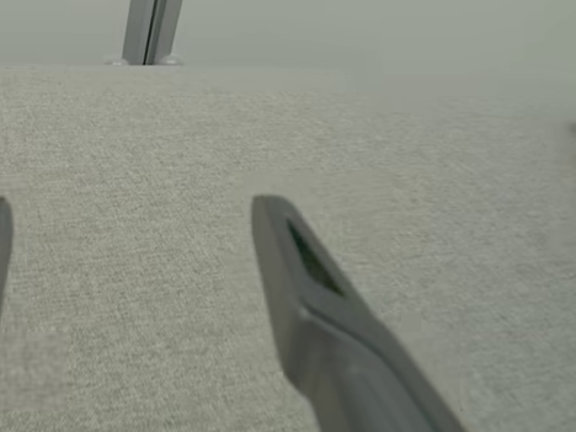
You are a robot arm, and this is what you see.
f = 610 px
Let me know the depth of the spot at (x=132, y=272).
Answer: 8.9 in.
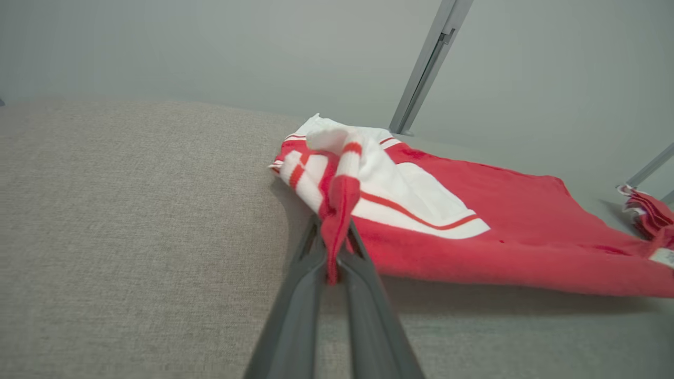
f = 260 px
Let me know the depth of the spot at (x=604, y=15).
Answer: 21.8 in.
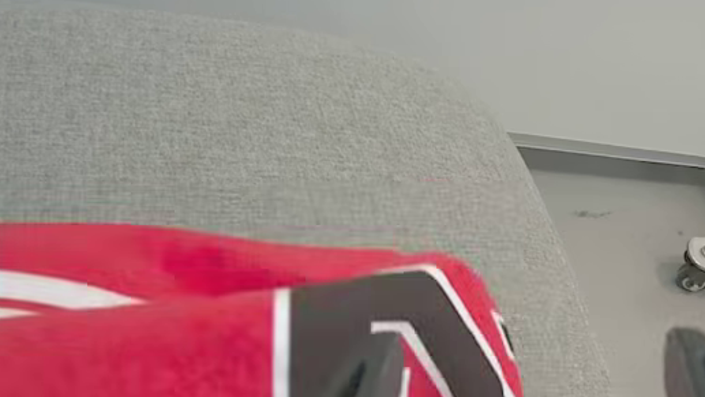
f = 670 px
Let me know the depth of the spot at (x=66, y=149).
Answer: 9.9 in.
